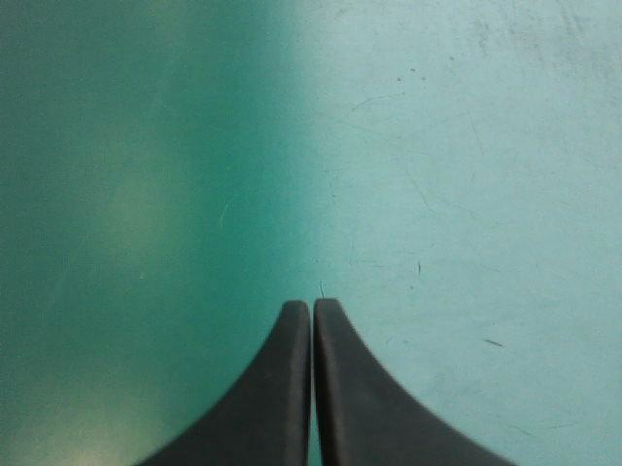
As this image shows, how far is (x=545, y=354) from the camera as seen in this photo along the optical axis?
241mm

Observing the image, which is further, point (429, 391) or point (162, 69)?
point (162, 69)

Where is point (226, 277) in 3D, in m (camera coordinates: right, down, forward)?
(-0.044, 0.037, 0.264)

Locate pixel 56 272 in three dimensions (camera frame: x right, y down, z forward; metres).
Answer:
(-0.138, 0.035, 0.268)

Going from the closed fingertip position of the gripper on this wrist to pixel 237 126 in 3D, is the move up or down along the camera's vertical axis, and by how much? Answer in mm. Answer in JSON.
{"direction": "up", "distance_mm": 86}

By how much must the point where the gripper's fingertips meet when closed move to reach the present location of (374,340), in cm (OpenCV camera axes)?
(3.3, 3.6, 12.6)

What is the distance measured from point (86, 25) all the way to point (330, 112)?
0.20m

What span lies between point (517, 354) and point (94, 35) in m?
0.35

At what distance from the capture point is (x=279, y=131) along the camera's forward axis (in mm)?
313

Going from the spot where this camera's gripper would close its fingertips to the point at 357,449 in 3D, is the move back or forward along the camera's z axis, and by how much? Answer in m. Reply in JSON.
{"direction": "back", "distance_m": 0.059}

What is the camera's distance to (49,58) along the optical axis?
1.145ft

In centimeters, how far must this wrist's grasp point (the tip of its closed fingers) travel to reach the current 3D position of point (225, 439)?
5.8

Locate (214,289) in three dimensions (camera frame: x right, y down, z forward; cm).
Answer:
(-5.0, 4.4, 26.1)

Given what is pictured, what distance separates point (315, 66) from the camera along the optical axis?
34.0 centimetres

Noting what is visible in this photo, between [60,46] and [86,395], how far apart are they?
252 mm

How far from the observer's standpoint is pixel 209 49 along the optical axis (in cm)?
35.1

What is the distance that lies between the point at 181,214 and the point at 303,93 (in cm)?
11.8

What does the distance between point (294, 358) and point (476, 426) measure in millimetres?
176

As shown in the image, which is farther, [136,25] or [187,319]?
[136,25]

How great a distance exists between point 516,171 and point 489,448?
157mm

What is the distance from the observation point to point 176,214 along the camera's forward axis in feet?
0.93

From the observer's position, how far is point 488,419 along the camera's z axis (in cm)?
22.7

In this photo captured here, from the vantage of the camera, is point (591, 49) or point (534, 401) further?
point (591, 49)

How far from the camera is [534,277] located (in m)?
0.26

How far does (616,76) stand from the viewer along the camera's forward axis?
0.33 meters
